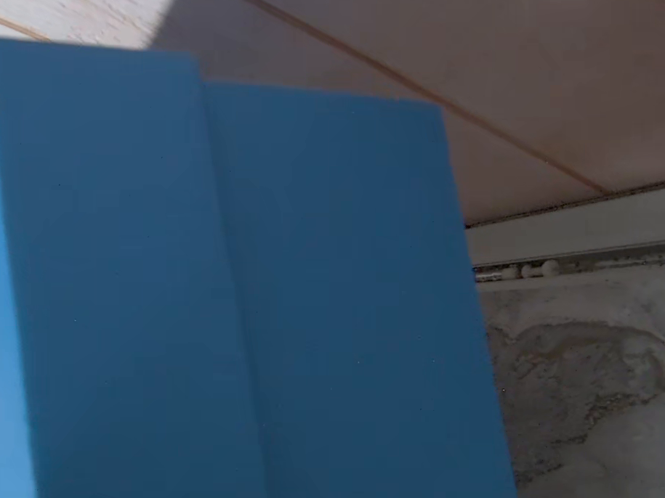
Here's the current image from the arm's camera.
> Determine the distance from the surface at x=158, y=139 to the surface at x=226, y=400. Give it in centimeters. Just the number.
4.4
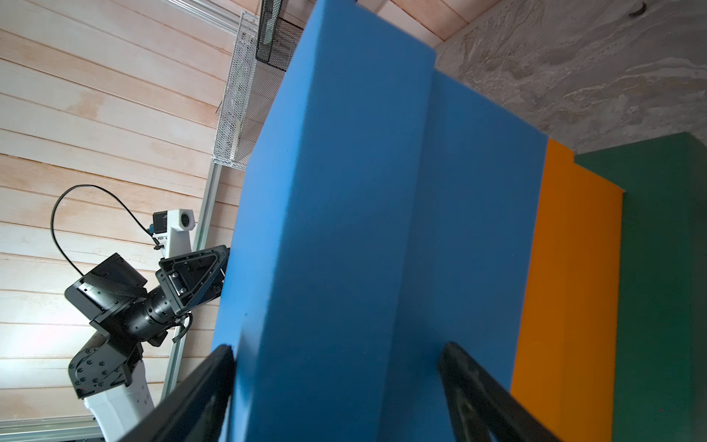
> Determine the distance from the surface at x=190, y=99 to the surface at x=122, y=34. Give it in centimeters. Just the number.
17.6
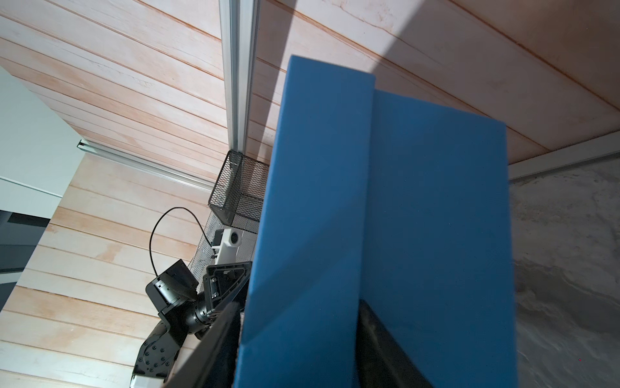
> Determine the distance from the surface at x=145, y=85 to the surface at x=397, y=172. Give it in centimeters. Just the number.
47.2
